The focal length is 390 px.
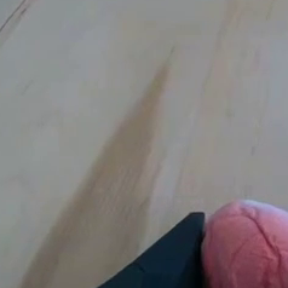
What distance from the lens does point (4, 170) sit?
0.14 m

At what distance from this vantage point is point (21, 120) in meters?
0.15

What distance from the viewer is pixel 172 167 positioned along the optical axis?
0.13m

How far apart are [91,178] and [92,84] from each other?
4.2cm

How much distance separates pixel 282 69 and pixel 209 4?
5.1 centimetres

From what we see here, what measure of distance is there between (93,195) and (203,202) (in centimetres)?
3.4

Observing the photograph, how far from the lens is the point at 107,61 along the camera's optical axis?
6.35 inches

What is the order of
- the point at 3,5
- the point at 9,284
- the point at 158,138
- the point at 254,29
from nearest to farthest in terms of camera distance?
the point at 9,284
the point at 158,138
the point at 254,29
the point at 3,5

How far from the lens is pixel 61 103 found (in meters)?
0.15

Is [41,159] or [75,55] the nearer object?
[41,159]

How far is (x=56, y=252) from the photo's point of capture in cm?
11.5

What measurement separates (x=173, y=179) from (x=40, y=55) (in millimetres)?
81

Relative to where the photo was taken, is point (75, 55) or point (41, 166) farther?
point (75, 55)

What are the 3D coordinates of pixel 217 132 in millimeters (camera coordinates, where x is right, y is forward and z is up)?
(25, 132, 4)

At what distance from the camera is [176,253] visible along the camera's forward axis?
7.9 centimetres

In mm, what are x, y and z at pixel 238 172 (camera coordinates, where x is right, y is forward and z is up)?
(30, 121, -9)

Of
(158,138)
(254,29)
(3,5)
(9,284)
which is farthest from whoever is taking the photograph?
(3,5)

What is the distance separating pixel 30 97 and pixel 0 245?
0.188 feet

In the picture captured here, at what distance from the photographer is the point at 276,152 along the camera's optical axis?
12.3 cm

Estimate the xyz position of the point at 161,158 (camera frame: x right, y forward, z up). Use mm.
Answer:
(6, 129, -5)

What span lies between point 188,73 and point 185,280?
0.308ft

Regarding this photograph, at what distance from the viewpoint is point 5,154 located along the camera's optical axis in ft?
0.46

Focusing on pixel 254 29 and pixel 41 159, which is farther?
pixel 254 29
